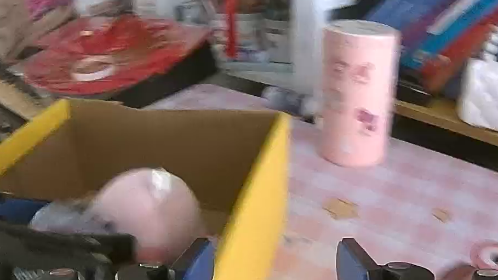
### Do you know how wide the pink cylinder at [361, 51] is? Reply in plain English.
To grasp the pink cylinder at [361, 51], the gripper must open about 8.4 centimeters.

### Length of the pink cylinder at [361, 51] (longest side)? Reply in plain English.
The longest measurement of the pink cylinder at [361, 51] is around 17.2 centimeters.

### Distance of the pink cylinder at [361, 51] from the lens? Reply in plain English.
From the lens, the pink cylinder at [361, 51] is about 42.0 centimeters away.

